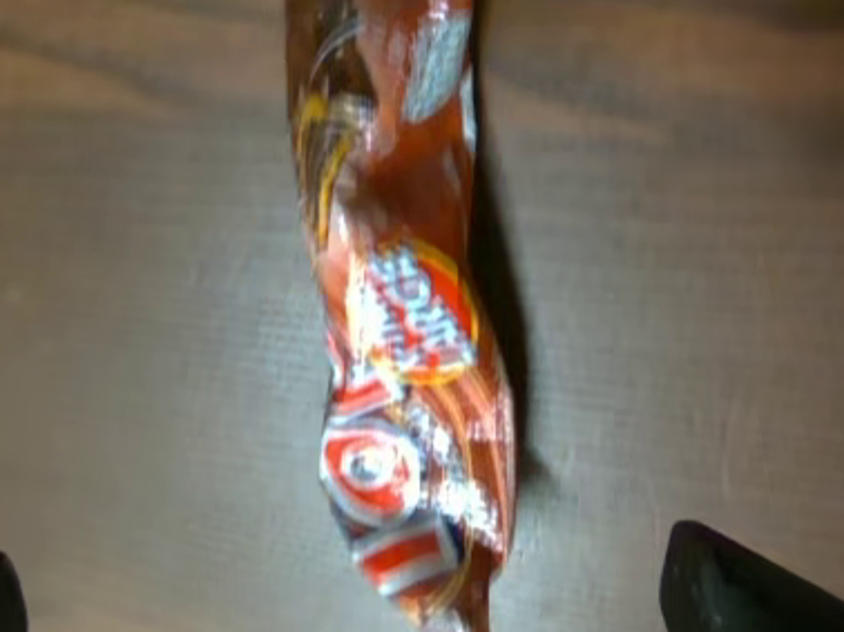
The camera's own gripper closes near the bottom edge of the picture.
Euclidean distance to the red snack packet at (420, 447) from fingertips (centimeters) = 6.7
